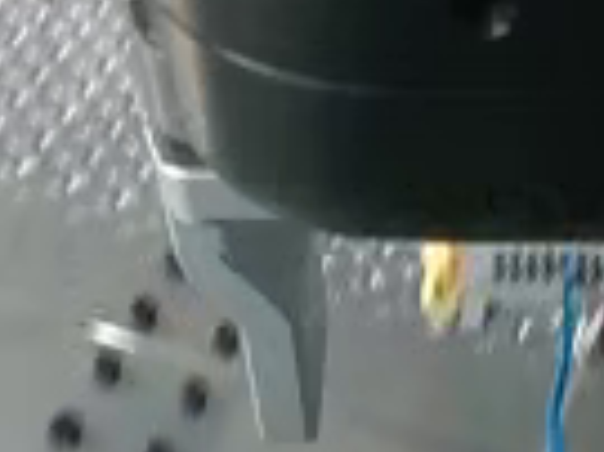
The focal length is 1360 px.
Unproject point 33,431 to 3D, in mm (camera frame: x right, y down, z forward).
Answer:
(-84, 65, 436)

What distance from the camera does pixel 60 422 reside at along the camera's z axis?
433 mm

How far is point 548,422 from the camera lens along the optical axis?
1.530ft

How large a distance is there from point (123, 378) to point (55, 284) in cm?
5.2

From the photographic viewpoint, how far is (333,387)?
0.469 metres

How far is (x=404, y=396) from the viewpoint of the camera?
470 millimetres

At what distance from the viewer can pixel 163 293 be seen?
494 mm

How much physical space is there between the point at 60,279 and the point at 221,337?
0.062 m

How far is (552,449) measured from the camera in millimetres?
452

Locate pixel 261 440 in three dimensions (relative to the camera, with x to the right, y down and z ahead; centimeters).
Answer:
(-1.3, 7.0, 44.5)

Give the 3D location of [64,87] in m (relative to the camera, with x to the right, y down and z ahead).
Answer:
(-0.097, -0.057, 0.584)

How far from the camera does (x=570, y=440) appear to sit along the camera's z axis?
463 millimetres

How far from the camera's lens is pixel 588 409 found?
0.476 metres

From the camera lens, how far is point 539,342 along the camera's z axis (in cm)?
50.1
